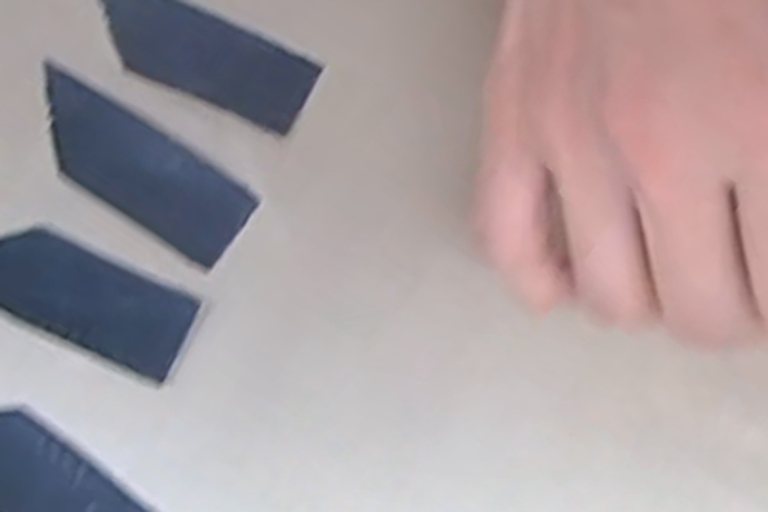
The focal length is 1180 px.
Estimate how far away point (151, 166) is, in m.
0.288
